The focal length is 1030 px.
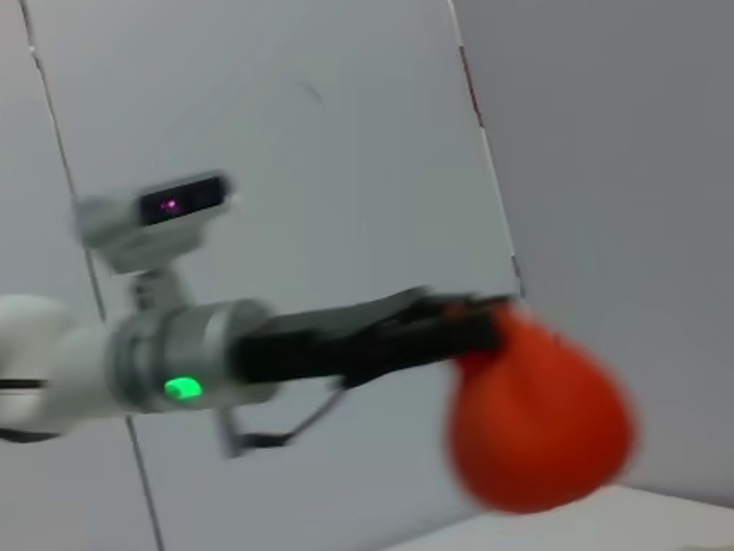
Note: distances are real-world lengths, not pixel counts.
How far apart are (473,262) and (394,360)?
1.669 ft

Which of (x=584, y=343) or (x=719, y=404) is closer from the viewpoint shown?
(x=719, y=404)

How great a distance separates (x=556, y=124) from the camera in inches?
36.23

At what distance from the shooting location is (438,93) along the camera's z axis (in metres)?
0.998

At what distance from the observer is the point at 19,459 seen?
0.837m

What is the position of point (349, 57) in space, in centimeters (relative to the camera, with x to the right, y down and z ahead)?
(-1.6, -20.4, 96.2)

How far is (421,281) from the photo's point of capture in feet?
3.219

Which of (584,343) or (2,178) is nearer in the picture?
(2,178)

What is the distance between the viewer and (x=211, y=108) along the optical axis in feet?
2.977

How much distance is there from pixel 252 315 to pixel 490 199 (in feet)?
1.669

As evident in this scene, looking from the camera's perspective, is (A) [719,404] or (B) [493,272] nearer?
(A) [719,404]

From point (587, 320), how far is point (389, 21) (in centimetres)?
33.5

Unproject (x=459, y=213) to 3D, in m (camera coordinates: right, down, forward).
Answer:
(0.089, -0.060, 1.001)

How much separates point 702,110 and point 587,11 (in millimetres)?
140

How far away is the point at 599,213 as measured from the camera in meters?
0.898

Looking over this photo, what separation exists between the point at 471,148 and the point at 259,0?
9.76 inches

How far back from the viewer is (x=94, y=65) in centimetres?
86.9

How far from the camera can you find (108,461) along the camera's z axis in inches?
33.99

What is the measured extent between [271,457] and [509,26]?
17.43 inches

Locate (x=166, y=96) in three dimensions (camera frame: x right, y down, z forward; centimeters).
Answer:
(-17.4, -15.6, 89.3)

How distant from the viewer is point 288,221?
3.055ft
